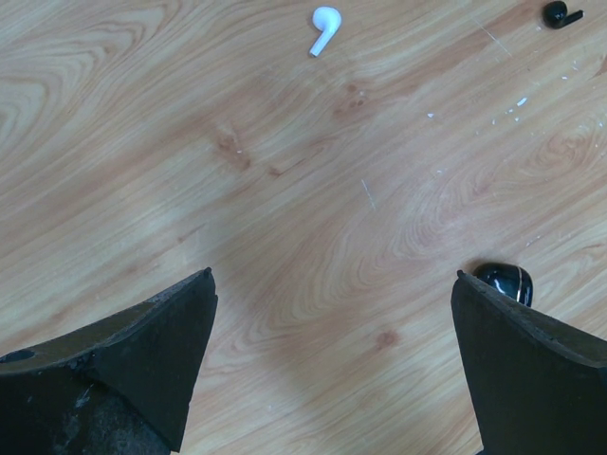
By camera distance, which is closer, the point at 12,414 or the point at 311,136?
the point at 12,414

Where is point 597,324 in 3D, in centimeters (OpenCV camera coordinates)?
(22.8, 7.6, 29.7)

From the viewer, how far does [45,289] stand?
0.28 m

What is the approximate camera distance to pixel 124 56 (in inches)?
10.75

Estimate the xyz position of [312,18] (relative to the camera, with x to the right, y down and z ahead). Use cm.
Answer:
(0.6, -14.0, 27.4)

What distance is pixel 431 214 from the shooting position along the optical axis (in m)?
0.29

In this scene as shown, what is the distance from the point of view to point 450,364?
29.3 cm

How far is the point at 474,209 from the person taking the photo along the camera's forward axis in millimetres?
288

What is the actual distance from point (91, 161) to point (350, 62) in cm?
18.3

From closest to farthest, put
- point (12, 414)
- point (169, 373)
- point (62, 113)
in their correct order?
point (12, 414), point (169, 373), point (62, 113)

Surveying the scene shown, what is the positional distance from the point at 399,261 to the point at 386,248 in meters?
0.01

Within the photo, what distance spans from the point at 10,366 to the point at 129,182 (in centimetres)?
22.3

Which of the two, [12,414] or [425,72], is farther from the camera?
[425,72]

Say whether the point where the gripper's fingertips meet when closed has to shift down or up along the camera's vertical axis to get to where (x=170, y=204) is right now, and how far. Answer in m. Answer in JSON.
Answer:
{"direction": "up", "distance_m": 0.034}

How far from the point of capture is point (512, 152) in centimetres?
28.8

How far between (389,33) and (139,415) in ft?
0.90

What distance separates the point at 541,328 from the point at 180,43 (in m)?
0.27

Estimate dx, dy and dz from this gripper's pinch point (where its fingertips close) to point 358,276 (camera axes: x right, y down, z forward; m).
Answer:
(0.028, 0.016, 0.138)

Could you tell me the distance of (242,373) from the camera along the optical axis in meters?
0.29

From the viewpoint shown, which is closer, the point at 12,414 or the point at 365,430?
the point at 12,414

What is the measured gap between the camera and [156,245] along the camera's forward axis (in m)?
0.28

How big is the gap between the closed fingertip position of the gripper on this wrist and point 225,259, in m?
0.15

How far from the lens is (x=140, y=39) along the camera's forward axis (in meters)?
0.27

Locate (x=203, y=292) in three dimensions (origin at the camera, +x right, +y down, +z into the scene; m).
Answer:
(-0.033, 0.022, 0.140)

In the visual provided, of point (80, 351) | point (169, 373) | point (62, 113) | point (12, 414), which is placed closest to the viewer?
point (12, 414)

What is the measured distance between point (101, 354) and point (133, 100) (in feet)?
0.76

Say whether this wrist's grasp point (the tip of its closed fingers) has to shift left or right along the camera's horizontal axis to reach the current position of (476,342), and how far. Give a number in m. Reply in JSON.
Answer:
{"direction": "right", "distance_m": 0.041}
